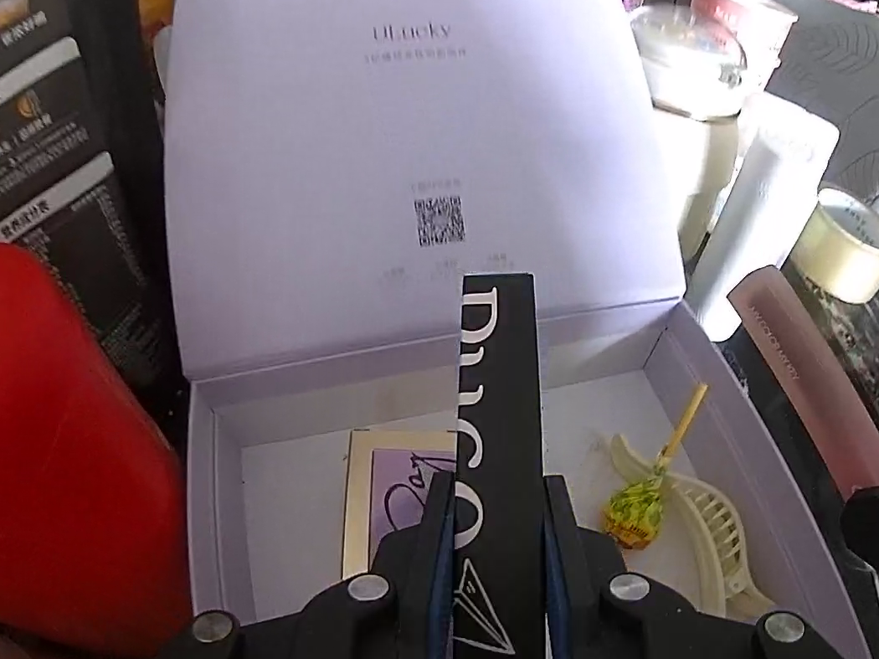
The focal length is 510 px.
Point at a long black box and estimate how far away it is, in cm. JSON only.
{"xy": [501, 497], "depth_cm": 10.4}
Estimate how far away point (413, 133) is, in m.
0.194
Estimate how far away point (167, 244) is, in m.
0.172
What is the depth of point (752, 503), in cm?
19.6
